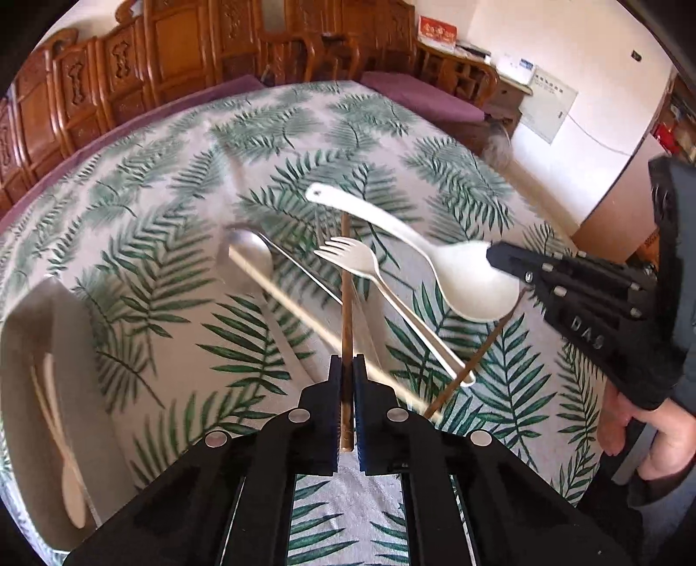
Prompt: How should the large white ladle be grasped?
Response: By its long handle

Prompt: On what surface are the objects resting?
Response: A table covered with a patterned cloth

Prompt: What is the Euclidean distance between the point at 450,426 and the white fork near 361,261?
Response: 5.0 in

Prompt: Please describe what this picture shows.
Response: Black grippers are positioned over a table with a leaf-patterned cloth, on which assorted utensils and a grey container are placed, with carved wooden seating in the background.

